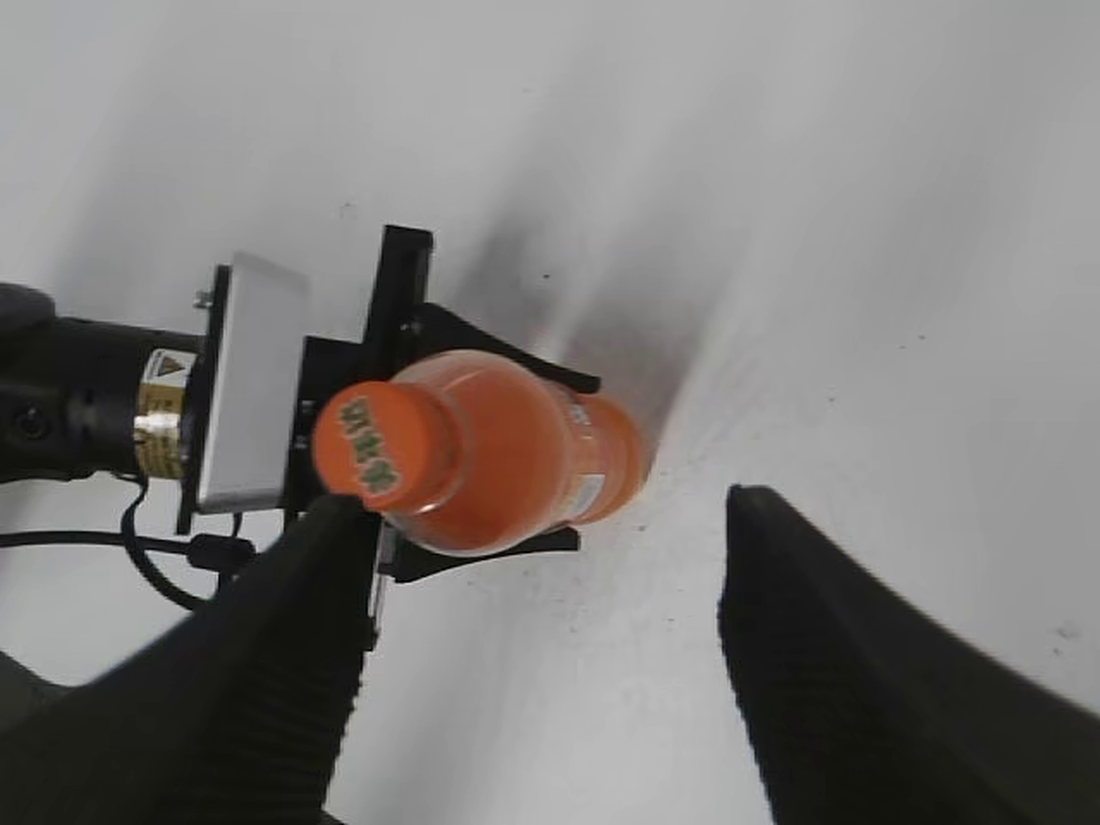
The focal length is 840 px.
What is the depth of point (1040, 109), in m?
0.38
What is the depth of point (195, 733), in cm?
6.7
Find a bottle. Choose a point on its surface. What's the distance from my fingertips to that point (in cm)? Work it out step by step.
Where the fingertips would meet: pixel (545, 558), depth ~ 12.1 cm
Bottle: pixel (475, 454), depth ~ 20.5 cm
Forward = object depth - fingertip depth = 20.5 - 12.1 = 8.4 cm
Right of the fingertips ~ -1.8 cm
Down from the fingertips ~ -0.7 cm
Total distance = sqrt(forward**2 + right**2 + down**2) = sqrt(8.4**2 + (-1.8)**2 + (-0.7)**2) = 8.6 cm
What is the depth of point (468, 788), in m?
0.42
